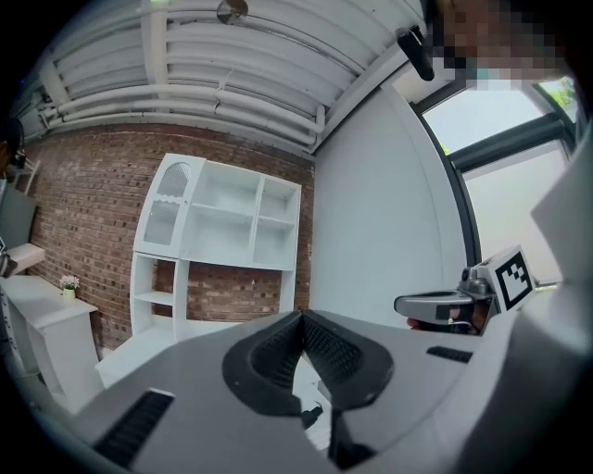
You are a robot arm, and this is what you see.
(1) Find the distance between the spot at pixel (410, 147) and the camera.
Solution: about 23.8 inches
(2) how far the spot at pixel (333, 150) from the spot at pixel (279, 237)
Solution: about 41.5 inches
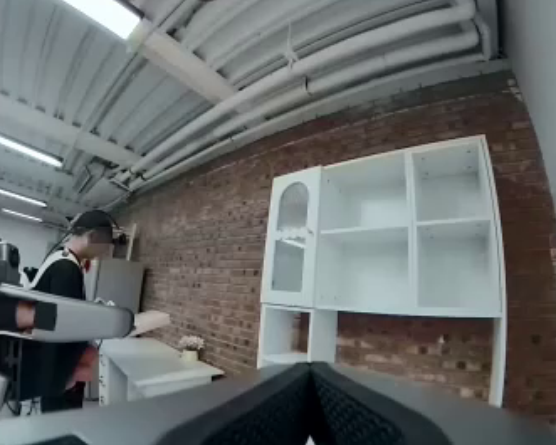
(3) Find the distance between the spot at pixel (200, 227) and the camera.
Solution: about 94.3 inches
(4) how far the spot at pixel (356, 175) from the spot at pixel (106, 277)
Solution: about 108.3 inches
